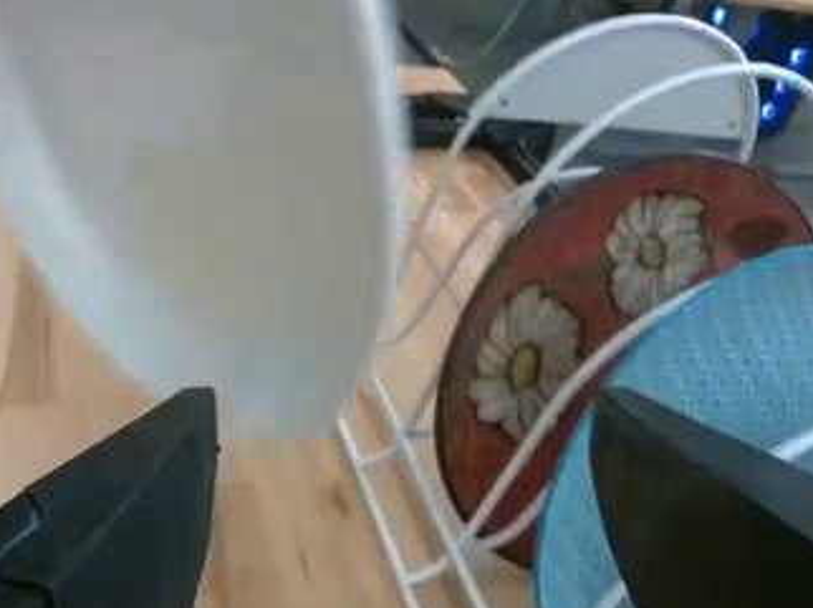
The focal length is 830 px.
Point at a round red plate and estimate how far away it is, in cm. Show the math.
Position in the image: (667, 220)
Endpoints: (435, 420), (750, 167)
Apparent size = sqrt((750 - 435)**2 + (420 - 167)**2) = 404 px
Real size ~ 17.8 cm
Depth = focal length * real size / apparent size = 830 * 17.8 / 404 = 36.6 cm
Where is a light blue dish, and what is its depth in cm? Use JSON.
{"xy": [806, 336], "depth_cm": 31.4}
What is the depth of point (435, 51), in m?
3.352
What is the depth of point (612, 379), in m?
0.289
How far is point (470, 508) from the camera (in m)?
0.368
